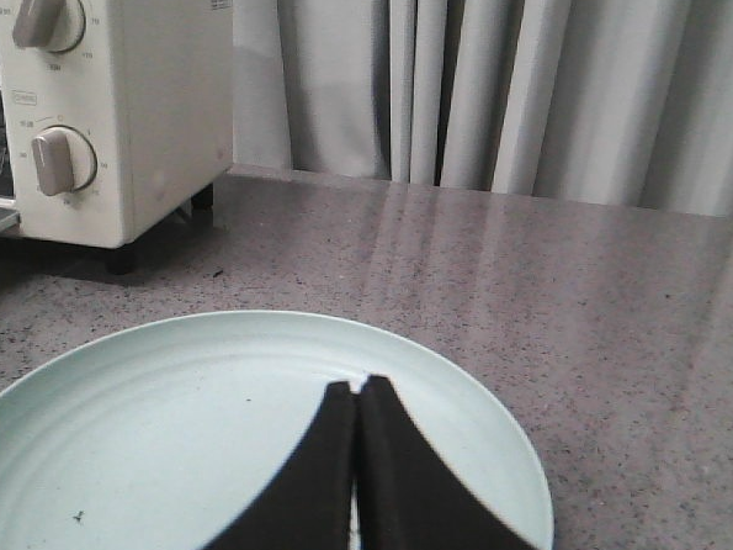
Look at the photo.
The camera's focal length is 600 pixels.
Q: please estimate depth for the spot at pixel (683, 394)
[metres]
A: 0.319 m.
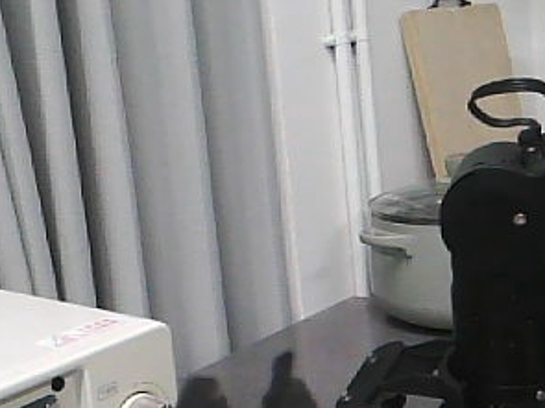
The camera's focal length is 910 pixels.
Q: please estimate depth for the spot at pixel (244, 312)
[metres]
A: 1.113 m.
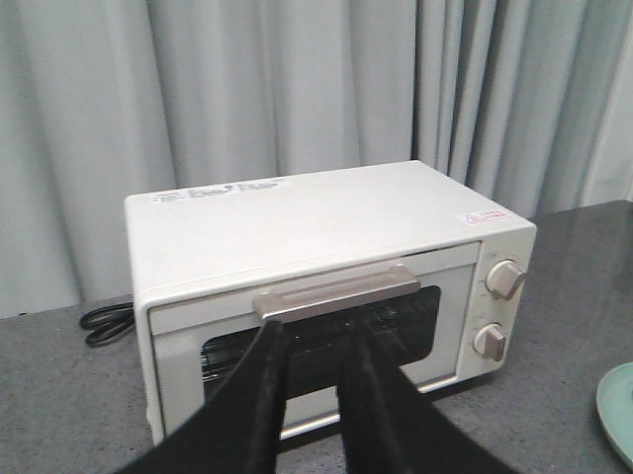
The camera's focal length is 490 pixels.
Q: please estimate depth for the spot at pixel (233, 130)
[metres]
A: 0.646 m.
